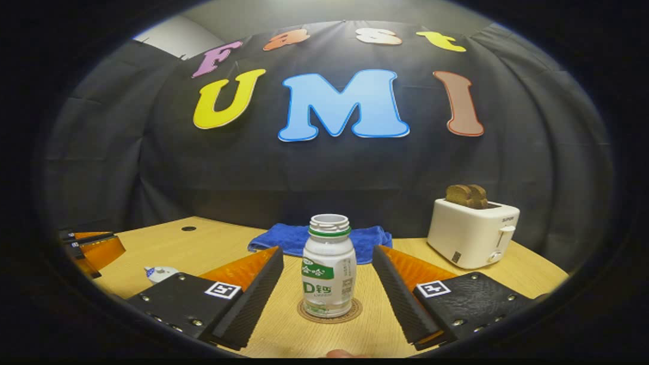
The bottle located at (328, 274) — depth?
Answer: 18.4 cm
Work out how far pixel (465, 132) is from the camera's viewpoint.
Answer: 41.6 cm
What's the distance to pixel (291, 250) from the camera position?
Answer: 41.7 cm
